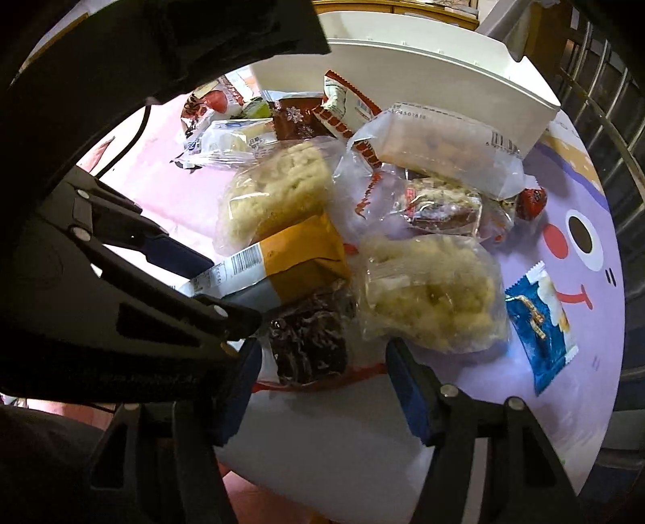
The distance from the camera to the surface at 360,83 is 169 millimetres.
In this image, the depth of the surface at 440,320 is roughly 109 millimetres.
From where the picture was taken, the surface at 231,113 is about 186 millimetres away.
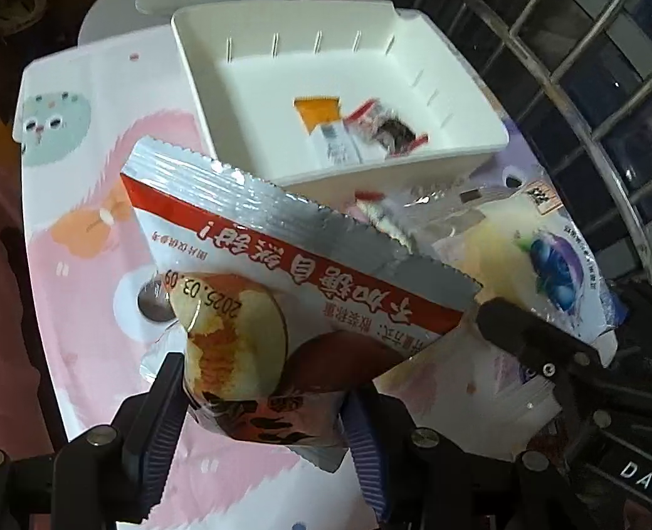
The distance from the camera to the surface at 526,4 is 495 millimetres.
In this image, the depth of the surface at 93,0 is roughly 1006 millimetres.
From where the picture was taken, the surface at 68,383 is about 264 millimetres away.
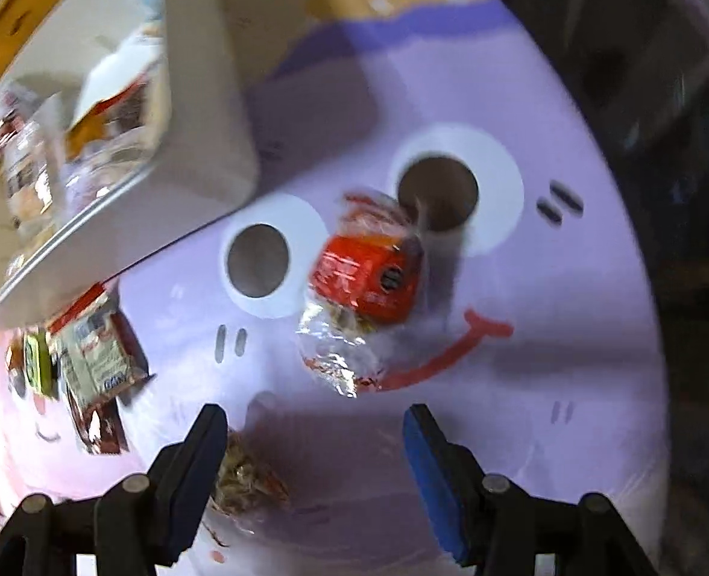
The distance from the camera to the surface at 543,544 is 62 millimetres.
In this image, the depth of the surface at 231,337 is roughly 208 millimetres.
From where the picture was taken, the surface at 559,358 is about 161 millimetres away.
